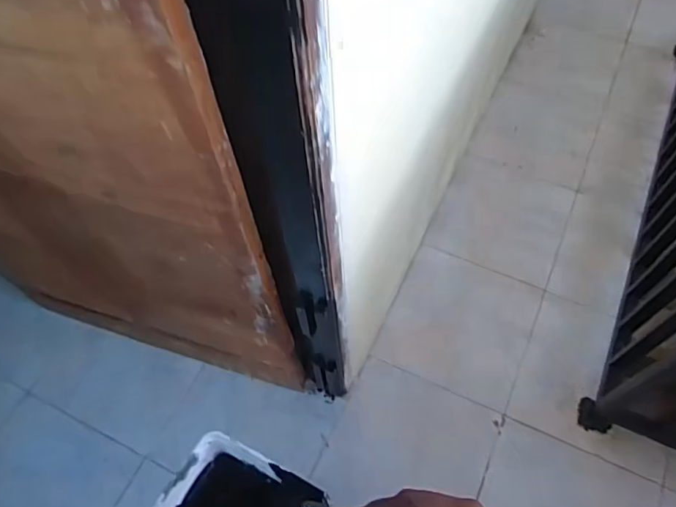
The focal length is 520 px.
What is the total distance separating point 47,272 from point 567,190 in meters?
1.486

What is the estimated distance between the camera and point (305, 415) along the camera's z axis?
1.343m

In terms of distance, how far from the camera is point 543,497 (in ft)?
4.069

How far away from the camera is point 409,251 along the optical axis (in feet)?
4.748

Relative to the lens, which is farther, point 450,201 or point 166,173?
point 450,201

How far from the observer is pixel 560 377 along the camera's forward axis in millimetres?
1345

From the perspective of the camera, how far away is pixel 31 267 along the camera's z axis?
1.207m

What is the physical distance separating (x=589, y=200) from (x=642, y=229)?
0.219m

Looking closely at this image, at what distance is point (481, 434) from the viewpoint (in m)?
1.307

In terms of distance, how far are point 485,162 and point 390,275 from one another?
0.580 meters

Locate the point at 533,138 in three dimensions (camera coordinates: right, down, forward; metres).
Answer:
(0.751, -0.438, 2.008)

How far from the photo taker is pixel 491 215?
5.549ft

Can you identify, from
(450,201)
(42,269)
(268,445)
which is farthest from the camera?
(450,201)

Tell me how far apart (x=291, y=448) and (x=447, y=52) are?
1.056 m

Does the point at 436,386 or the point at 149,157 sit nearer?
the point at 149,157

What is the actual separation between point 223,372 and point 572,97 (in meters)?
1.581

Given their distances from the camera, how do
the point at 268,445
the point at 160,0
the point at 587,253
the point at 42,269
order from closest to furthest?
1. the point at 160,0
2. the point at 42,269
3. the point at 268,445
4. the point at 587,253

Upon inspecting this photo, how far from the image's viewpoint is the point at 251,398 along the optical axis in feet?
4.477

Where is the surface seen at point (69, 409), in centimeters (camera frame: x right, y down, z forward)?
(-70.2, 40.8, 136.5)

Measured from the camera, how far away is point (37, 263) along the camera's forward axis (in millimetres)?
1175

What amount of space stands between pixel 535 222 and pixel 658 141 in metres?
0.527

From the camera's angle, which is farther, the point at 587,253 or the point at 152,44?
the point at 587,253

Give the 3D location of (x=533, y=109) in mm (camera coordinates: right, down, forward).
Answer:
(755, -554, 2022)
